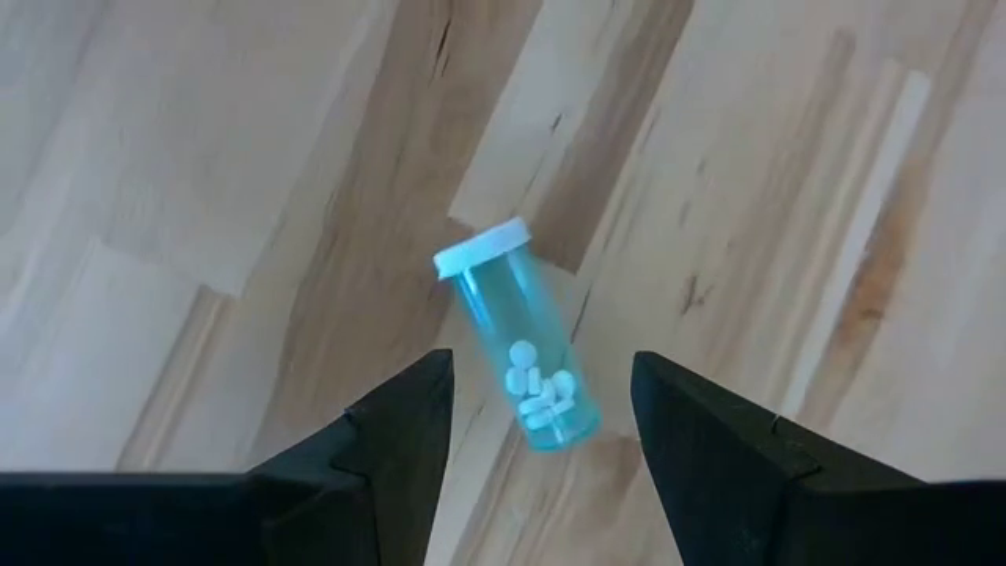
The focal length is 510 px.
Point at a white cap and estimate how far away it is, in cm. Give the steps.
Position in the image: (505, 236)
Opposite edges: (437, 268), (525, 228)
Apparent size = sqrt((525 - 437)**2 + (268 - 228)**2) = 97 px
Actual size ~ 2.8 cm
Distance = focal length * actual size / apparent size = 510 * 2.8 / 97 = 14.7 cm
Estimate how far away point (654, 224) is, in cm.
16.7
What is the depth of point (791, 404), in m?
0.175
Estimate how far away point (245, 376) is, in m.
0.153
